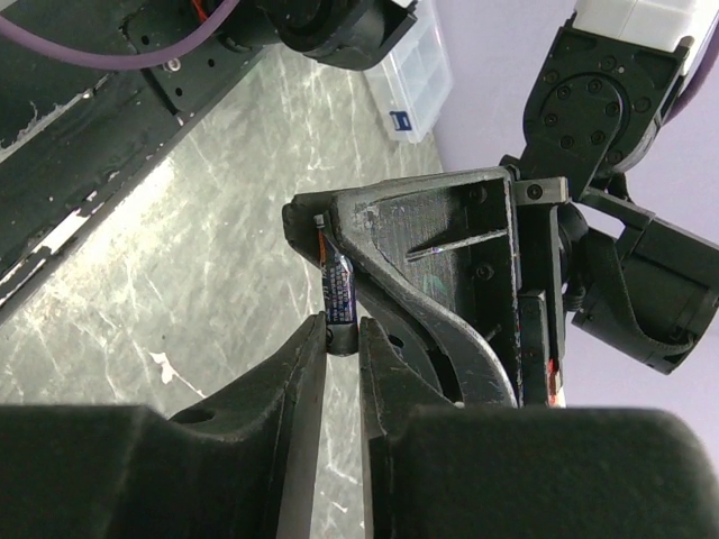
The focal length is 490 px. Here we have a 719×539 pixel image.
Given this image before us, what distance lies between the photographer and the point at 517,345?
19.2 centimetres

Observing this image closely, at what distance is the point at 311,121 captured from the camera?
50.6 centimetres

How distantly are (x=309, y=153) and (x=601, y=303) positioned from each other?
13.69 inches

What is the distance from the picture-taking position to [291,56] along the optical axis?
1.539ft

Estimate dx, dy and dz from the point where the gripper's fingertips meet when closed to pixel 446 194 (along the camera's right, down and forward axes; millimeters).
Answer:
(37, -45, 27)

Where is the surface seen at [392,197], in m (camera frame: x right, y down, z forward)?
(0.010, -0.023, 0.152)

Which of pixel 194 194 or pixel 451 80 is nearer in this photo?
pixel 194 194

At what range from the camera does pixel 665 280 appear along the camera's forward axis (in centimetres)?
23.3

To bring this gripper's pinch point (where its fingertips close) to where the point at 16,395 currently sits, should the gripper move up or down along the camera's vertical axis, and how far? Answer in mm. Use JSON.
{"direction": "down", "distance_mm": 62}

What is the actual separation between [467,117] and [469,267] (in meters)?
0.592

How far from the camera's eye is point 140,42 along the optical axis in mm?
331

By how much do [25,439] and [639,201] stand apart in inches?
31.32

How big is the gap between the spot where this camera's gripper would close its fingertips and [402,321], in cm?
3.6

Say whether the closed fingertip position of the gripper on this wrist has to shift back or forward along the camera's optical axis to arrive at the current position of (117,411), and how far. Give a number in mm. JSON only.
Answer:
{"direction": "back", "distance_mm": 116}

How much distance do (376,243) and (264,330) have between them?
1.201 feet

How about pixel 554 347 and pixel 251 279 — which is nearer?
pixel 554 347

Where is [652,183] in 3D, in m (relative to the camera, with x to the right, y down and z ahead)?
(0.403, -0.118, 0.665)

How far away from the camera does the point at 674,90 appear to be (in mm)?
228

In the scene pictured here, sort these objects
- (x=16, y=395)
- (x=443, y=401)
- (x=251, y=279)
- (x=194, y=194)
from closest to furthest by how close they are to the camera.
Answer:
(x=443, y=401)
(x=16, y=395)
(x=194, y=194)
(x=251, y=279)

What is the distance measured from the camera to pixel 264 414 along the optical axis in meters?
0.075

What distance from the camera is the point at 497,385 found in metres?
0.188

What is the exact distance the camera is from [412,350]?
0.197 m

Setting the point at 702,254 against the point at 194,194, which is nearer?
the point at 702,254

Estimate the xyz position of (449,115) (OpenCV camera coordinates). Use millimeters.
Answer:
(137, -234, 736)

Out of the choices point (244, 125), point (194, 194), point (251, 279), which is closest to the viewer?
point (194, 194)

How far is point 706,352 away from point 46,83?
97.6 cm

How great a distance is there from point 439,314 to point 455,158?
2.214 ft
